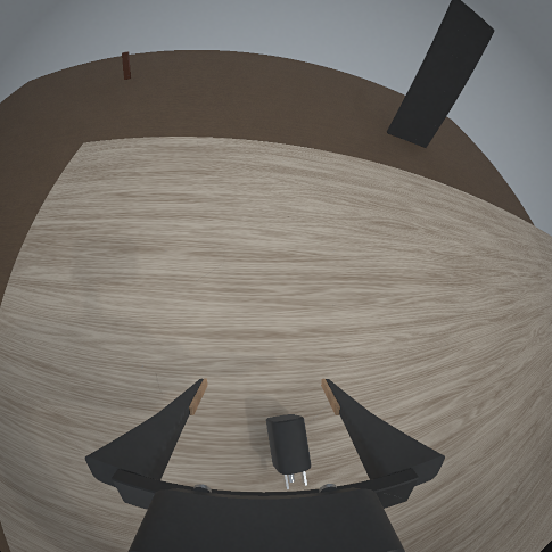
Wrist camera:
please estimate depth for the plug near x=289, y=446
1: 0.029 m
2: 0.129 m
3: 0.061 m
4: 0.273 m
2
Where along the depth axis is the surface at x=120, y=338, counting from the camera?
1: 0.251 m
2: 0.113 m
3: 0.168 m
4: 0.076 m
3
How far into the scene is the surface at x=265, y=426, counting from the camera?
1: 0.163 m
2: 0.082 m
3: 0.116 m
1
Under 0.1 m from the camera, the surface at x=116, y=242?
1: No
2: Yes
1
